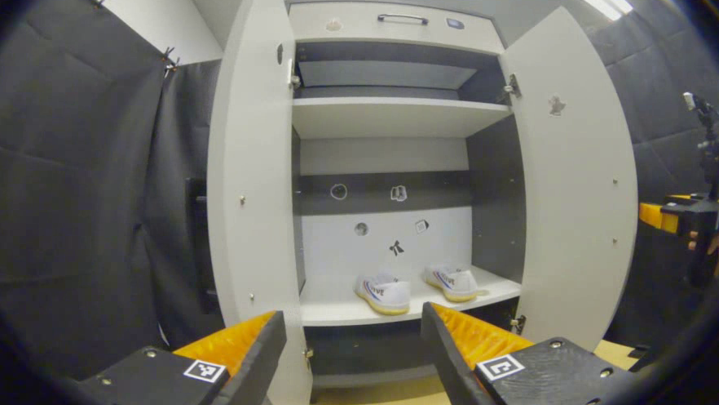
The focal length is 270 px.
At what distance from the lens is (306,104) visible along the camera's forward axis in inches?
16.60

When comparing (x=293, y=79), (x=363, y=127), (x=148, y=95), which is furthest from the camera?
(x=148, y=95)

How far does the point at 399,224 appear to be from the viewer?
67.1 centimetres

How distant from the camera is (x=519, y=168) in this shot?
0.461 metres

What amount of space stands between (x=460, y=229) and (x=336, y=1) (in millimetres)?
748

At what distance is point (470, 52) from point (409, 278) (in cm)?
63.4

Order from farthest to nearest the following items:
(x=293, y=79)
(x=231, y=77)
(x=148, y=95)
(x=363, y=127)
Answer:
1. (x=148, y=95)
2. (x=363, y=127)
3. (x=293, y=79)
4. (x=231, y=77)

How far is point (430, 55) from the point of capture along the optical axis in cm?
47.6

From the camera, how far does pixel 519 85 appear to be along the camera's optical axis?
0.404 meters

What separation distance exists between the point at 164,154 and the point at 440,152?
1.068 metres

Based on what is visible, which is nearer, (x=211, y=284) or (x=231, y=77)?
(x=231, y=77)

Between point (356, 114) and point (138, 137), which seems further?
point (138, 137)

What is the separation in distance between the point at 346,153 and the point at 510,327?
0.630 metres

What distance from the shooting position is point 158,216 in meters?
0.819

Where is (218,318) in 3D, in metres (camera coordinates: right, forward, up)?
(-0.572, 0.865, -0.555)

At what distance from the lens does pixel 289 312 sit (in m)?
0.347

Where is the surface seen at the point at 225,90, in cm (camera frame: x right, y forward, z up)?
(-10.8, 17.2, 10.0)

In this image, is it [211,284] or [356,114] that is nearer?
[356,114]

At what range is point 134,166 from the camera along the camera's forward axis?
0.747m

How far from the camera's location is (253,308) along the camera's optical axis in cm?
20.9

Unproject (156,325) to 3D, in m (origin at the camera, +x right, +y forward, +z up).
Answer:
(-0.805, 0.701, -0.593)

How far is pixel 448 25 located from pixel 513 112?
27.1 cm

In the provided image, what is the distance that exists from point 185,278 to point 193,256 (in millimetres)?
114
